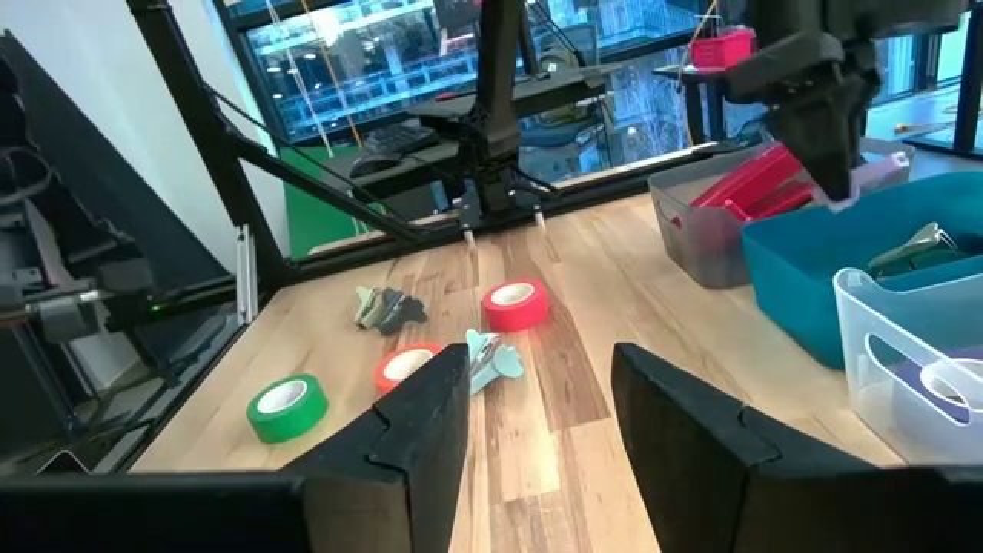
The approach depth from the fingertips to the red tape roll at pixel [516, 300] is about 0.36 m.
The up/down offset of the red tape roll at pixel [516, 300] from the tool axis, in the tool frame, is 0.14 m down.
